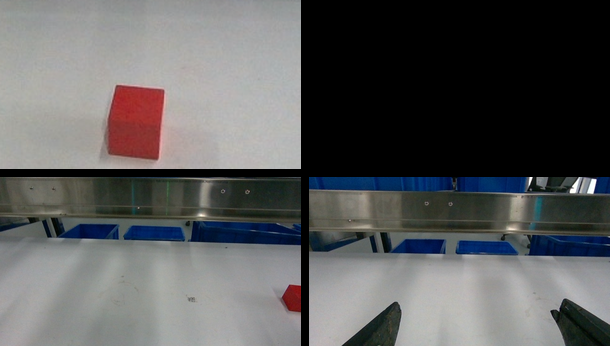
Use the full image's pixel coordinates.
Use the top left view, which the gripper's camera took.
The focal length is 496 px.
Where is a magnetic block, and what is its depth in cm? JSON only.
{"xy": [136, 121], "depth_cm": 32.4}
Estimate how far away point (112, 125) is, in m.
0.33
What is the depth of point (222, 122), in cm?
37.1
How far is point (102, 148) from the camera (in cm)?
34.7
